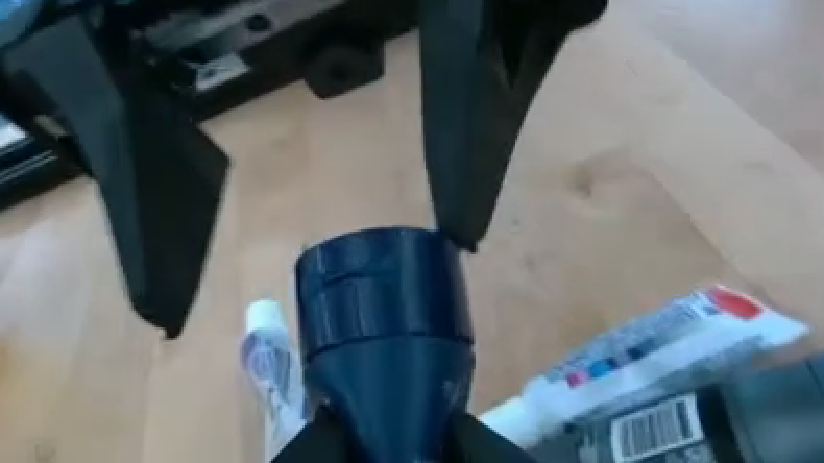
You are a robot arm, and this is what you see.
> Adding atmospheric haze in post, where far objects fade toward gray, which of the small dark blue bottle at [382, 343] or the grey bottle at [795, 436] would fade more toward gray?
the grey bottle
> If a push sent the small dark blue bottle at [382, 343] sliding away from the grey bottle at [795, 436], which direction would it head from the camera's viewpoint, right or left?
left
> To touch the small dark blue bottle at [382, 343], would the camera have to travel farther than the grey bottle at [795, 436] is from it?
no
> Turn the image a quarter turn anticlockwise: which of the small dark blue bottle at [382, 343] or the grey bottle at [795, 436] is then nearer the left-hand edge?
the small dark blue bottle
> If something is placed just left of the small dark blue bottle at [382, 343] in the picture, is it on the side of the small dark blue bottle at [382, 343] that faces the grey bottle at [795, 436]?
no
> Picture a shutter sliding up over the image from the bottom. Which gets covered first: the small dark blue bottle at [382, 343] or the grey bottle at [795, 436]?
the grey bottle
